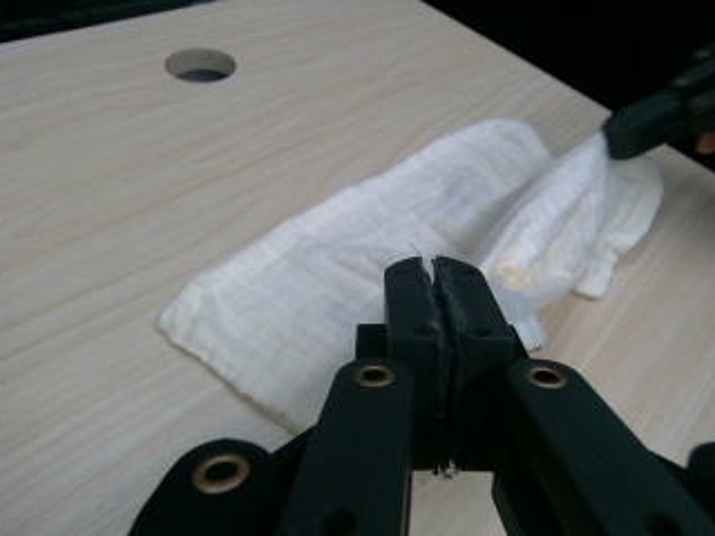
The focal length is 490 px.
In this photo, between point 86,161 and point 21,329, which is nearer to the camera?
point 21,329

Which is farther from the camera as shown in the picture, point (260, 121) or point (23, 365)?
point (260, 121)

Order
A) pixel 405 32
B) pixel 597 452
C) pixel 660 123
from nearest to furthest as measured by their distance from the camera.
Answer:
1. pixel 597 452
2. pixel 660 123
3. pixel 405 32

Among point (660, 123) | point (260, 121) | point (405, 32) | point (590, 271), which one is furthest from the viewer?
point (405, 32)

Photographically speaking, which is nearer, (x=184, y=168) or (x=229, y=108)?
(x=184, y=168)

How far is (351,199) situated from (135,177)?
0.406 feet

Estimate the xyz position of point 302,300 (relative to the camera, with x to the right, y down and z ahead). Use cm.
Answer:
(-2.7, 1.6, 24.3)

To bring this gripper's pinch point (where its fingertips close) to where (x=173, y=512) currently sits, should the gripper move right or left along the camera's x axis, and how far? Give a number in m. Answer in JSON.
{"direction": "left", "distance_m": 0.036}

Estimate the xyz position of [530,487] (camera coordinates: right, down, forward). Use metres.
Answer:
(0.025, 0.031, 0.067)

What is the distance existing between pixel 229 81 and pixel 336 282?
0.194 metres

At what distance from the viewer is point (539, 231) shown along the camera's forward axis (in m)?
0.220

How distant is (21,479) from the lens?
18.1cm

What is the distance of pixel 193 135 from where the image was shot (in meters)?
0.313

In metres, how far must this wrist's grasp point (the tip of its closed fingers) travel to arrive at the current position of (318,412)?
0.115

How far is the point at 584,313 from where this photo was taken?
25.8 cm

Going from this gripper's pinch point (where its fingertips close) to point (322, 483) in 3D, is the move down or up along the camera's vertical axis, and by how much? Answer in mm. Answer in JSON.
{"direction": "down", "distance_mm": 16}

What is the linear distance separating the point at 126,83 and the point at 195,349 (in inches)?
8.57

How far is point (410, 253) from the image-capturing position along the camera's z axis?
0.889 feet

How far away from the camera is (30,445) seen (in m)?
0.189

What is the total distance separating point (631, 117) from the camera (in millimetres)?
254

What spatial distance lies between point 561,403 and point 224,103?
326 mm

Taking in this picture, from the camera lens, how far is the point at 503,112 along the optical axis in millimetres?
377

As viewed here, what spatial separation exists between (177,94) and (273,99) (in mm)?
64

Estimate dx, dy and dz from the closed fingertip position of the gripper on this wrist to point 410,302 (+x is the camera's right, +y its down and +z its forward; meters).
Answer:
(-0.006, -0.001, -0.019)

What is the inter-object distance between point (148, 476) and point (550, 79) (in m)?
0.421

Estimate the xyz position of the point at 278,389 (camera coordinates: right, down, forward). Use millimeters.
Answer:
(-34, 53, 213)

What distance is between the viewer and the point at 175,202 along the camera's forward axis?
27.5 centimetres
